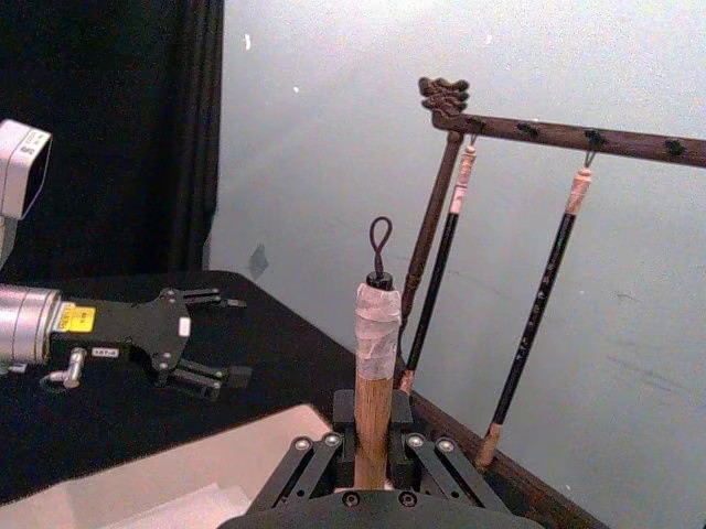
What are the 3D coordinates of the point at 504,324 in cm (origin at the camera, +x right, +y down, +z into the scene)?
(17.4, 6.7, 48.8)

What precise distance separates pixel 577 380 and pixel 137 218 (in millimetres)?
876

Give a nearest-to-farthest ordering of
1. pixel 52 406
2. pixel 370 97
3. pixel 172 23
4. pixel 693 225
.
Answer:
pixel 693 225 < pixel 52 406 < pixel 370 97 < pixel 172 23

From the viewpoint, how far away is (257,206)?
0.85 metres

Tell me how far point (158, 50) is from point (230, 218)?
36.3cm

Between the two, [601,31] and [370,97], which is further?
[370,97]

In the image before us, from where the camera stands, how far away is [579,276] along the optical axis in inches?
16.80

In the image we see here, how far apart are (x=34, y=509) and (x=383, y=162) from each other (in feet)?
1.70

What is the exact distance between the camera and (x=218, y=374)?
0.34 meters

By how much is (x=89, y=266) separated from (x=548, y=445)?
0.89m

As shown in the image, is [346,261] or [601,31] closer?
[601,31]

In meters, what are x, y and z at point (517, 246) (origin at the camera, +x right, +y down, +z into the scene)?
(0.182, -0.020, 0.471)

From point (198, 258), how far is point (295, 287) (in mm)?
347

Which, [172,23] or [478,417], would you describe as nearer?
[478,417]

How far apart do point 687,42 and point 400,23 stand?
0.33m

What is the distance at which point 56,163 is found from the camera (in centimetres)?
81.2

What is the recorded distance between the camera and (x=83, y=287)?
0.73 meters

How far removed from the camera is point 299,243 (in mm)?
759

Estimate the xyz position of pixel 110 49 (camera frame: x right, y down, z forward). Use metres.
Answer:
(-0.454, -0.410, 0.815)

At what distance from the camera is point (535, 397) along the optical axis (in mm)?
466

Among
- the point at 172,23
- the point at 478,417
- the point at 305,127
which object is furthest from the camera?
the point at 172,23

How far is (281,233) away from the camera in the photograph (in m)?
0.80

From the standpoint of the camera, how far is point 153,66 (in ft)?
2.85
